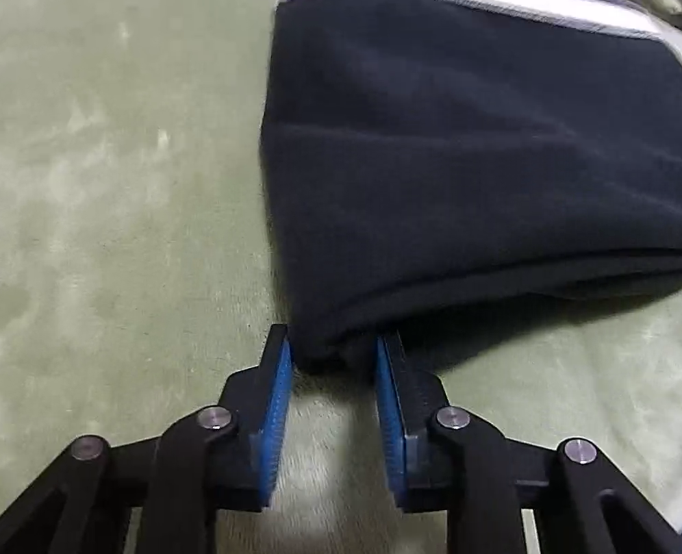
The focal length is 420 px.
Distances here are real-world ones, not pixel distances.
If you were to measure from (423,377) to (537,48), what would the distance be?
0.735ft

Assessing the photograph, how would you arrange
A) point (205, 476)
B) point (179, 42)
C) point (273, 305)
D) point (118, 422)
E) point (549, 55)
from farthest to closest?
point (179, 42) → point (549, 55) → point (273, 305) → point (118, 422) → point (205, 476)

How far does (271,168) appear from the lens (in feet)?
0.528

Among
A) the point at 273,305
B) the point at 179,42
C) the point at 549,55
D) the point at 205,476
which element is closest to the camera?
the point at 205,476

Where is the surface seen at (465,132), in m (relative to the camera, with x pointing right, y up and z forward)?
(0.051, 0.058, 0.158)

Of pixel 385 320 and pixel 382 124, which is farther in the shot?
pixel 382 124

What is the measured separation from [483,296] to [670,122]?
0.720ft

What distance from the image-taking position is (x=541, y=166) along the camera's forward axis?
5.61 inches

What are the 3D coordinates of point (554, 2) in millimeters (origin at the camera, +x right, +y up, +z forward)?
(165, 201, 238)

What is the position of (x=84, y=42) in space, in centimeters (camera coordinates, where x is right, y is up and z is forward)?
(-19.3, 16.9, 23.5)

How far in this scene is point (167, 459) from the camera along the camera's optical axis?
0.067 meters

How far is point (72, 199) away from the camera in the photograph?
6.25 inches

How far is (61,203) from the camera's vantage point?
157 mm

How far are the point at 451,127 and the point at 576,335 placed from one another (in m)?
0.102

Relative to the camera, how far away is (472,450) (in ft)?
0.235

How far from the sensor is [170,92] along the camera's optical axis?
206 millimetres

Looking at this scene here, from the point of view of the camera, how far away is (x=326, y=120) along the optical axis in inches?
6.53

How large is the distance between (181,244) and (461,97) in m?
0.137

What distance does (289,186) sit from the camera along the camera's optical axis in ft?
0.493

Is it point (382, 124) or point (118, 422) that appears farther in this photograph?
point (382, 124)

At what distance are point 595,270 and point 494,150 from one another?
58 millimetres

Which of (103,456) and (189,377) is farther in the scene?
(189,377)

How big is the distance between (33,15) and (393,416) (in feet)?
1.461
